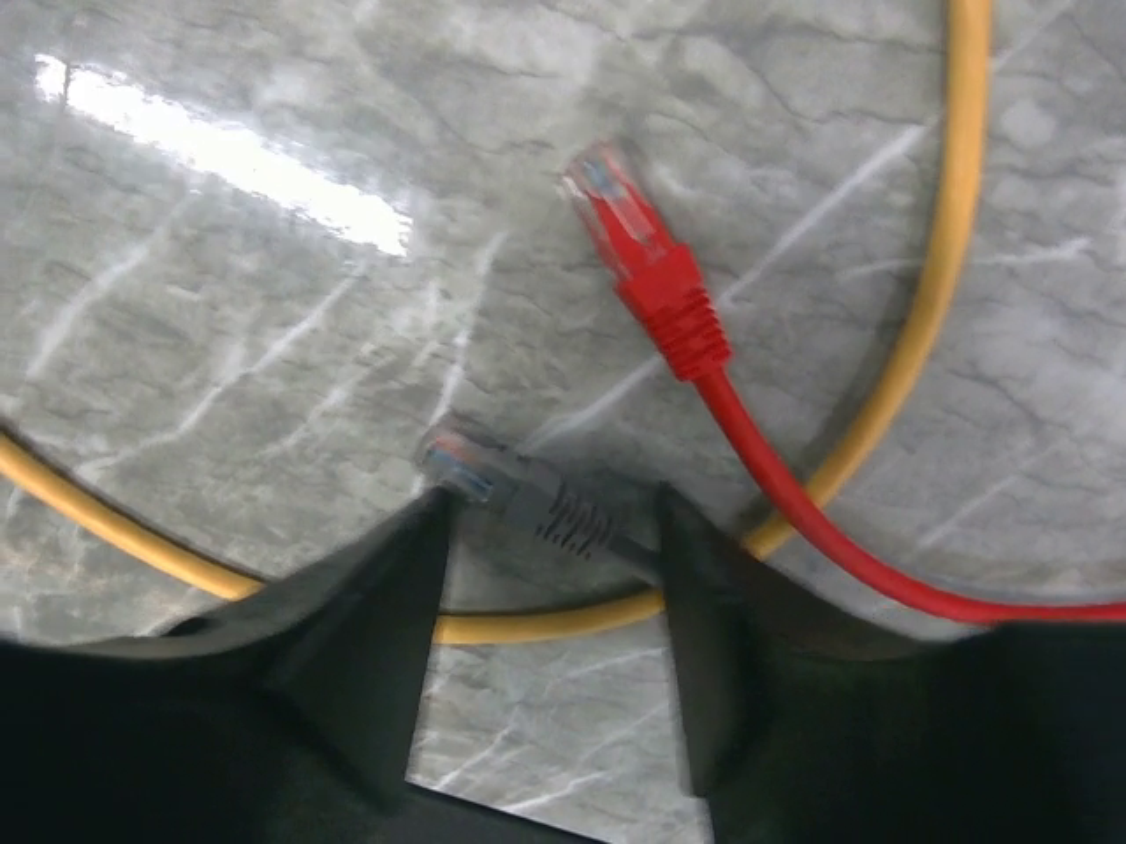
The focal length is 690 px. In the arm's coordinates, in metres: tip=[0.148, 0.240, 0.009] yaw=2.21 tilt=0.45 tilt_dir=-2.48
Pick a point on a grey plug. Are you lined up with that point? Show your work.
Grey plug: at (502, 484)
Spot straight below the gripper: (551, 504)
Offset right in the image ~ -0.009 m
Offset up in the image ~ 0.009 m
Image right, in the arm's axes = (cos(yaw), sin(yaw)) = (cos(2.21), sin(2.21)) = (-0.597, 0.803)
Image up, in the arm's axes = (-sin(yaw), cos(yaw)) = (-0.803, -0.597)
Move = offset right * image right + offset up * image up = -0.009 * (-0.597, 0.803) + 0.009 * (-0.803, -0.597) = (-0.002, -0.013) m
New position = tip + move = (0.148, 0.240) + (-0.002, -0.013) = (0.146, 0.227) m
Distance to move = sqrt((-0.002)**2 + (-0.013)**2) = 0.013 m
Lined up (within 0.02 m)? 0.013 < 0.02, so yes
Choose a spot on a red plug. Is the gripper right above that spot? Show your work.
Red plug: at (625, 220)
Spot straight below the gripper: (551, 504)
Offset right in the image ~ 0.013 m
Offset up in the image ~ 0.061 m
Image right, in the arm's axes = (cos(yaw), sin(yaw)) = (cos(2.21), sin(2.21)) = (-0.597, 0.803)
Image up, in the arm's axes = (-sin(yaw), cos(yaw)) = (-0.803, -0.597)
Move = offset right * image right + offset up * image up = 0.013 * (-0.597, 0.803) + 0.061 * (-0.803, -0.597) = (-0.057, -0.026) m
New position = tip + move = (0.148, 0.240) + (-0.057, -0.026) = (0.091, 0.214) m
Distance to move = sqrt((-0.057)**2 + (-0.026)**2) = 0.063 m
Lined up (within 0.02 m)? 0.063 >= 0.02, so no
